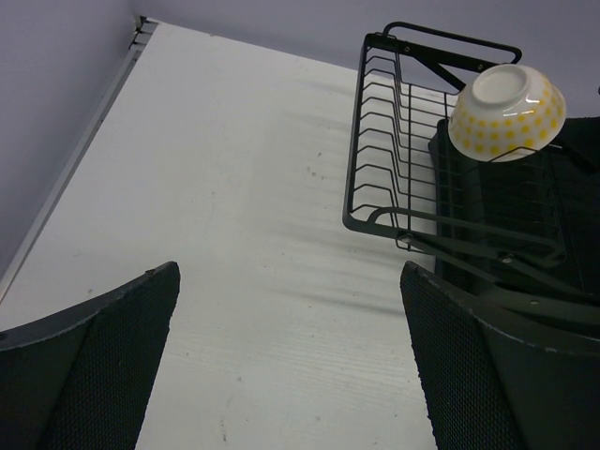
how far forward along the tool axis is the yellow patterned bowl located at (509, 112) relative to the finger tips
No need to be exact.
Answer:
25 centimeters
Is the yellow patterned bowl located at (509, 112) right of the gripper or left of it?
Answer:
Right
